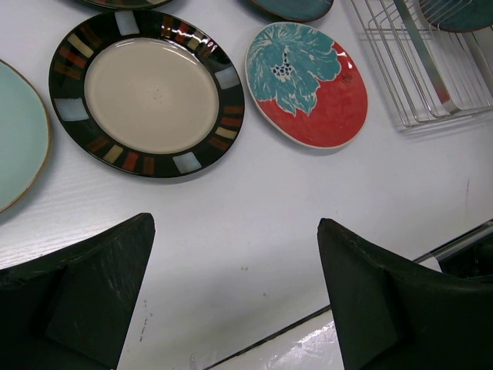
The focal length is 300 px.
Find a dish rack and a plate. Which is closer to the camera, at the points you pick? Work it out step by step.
Dish rack: pixel (435, 69), depth ≈ 44.0 cm
Plate: pixel (146, 92), depth ≈ 36.8 cm
Depths: 36.8 < 44.0
Closer: plate
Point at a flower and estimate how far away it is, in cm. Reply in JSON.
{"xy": [291, 57], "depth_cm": 47.1}
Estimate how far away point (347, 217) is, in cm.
44.5
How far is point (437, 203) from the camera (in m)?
0.527
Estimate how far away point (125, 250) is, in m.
0.116
